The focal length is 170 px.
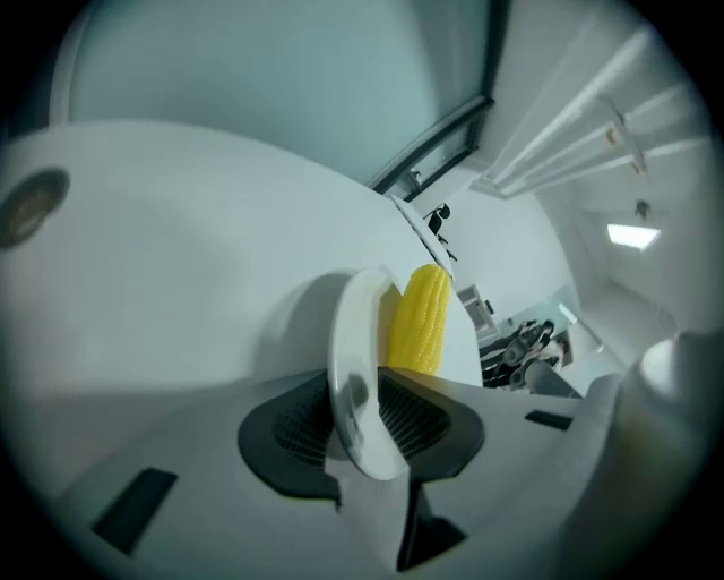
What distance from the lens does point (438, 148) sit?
1.212 metres

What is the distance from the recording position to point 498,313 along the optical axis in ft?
8.745

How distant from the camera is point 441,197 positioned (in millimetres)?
1795

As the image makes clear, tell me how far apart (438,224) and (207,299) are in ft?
8.562

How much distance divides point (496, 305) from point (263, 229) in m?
3.600

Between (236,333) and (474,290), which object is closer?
(236,333)

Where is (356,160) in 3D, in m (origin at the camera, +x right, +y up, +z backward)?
(-0.026, 0.762, -0.868)

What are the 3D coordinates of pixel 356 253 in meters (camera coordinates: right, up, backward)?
(-0.005, 0.045, -0.210)

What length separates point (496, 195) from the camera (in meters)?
2.090

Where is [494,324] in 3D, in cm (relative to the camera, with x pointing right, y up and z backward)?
(241.6, -63.8, -259.8)

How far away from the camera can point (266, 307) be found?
9.4cm

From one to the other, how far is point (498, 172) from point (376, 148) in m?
2.126

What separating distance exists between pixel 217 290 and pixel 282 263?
51 mm

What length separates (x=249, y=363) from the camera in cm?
7.2

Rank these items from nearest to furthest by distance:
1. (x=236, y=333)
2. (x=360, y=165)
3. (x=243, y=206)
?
(x=236, y=333) → (x=243, y=206) → (x=360, y=165)

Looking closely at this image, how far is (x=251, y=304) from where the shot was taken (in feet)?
0.289

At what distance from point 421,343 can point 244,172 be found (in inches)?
9.01

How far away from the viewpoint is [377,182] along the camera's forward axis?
1.201 meters

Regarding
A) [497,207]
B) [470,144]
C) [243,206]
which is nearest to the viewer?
[243,206]

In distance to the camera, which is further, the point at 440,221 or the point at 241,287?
the point at 440,221

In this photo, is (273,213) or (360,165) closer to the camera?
(273,213)

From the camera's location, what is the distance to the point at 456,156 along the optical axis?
4.897 ft

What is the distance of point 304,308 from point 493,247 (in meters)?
3.267
